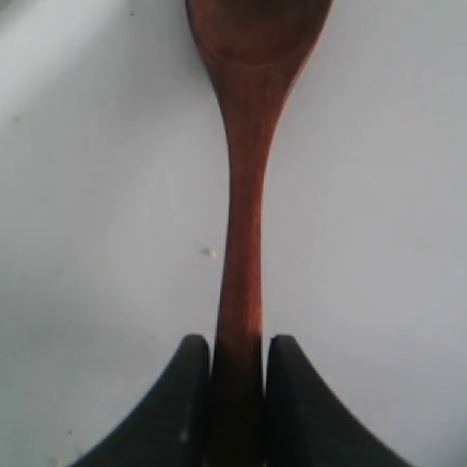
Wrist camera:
Aiming the tool tip at the wooden spoon @ x=257, y=43 without moving forward requires 0.5 cm right and 7.1 cm up.
The remaining forward travel before the fingers are even with the wooden spoon @ x=257, y=43 is 4.3 cm.
